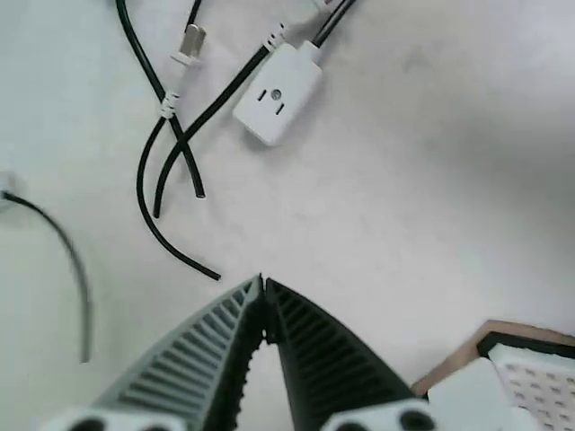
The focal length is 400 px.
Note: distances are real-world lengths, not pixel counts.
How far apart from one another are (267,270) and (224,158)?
0.08 metres

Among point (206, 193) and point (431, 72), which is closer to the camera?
point (431, 72)

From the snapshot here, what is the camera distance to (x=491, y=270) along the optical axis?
23.5 cm

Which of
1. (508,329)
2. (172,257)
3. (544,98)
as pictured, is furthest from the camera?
(172,257)

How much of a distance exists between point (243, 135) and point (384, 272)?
0.12m

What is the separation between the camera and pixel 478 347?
0.789ft

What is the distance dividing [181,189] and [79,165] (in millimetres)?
73

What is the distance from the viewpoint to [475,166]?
0.739 ft

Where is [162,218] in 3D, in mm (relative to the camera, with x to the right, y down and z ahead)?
(-83, 2, 268)

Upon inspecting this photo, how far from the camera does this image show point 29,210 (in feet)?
0.94

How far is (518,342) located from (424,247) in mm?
73

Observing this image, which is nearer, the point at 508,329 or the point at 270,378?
the point at 508,329

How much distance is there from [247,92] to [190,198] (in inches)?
3.15

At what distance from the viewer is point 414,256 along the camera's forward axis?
242 mm

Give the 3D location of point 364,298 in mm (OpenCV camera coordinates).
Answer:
(47, 52, 253)

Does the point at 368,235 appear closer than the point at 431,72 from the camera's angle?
No

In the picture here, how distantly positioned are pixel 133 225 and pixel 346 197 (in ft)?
0.47

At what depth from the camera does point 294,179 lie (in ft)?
0.81

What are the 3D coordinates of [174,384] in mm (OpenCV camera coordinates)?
(-24, 35, 85)

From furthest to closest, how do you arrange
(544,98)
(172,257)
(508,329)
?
1. (172,257)
2. (508,329)
3. (544,98)

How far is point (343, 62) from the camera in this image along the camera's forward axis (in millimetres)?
228

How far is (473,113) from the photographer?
22.0 cm

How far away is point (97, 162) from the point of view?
26.8cm
